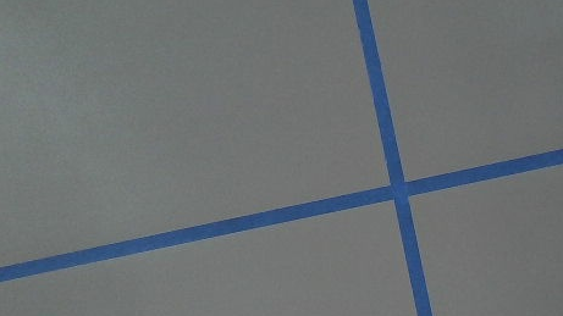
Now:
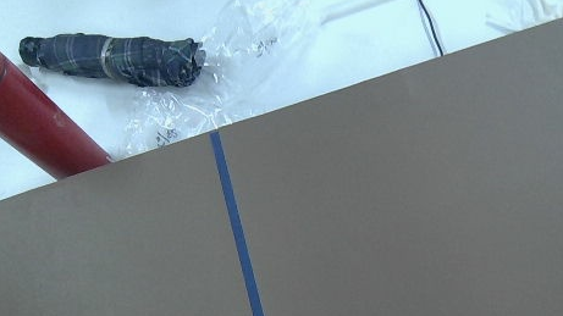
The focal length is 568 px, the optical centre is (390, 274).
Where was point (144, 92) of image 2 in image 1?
out of view
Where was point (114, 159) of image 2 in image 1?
out of view
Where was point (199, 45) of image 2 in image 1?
out of view
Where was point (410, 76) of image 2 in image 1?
out of view
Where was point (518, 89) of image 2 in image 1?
out of view
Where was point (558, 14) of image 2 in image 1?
out of view
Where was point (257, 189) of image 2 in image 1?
out of view
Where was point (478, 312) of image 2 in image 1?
out of view
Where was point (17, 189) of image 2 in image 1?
out of view
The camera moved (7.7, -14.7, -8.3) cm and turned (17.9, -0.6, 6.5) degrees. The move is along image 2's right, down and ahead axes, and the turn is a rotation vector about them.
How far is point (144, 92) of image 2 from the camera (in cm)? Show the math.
Match in image 1: out of view, so can't triangulate
Depth by eye ≈ 69.6 cm
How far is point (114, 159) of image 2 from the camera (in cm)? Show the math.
Match in image 1: out of view, so can't triangulate
Depth by eye ≈ 67.5 cm
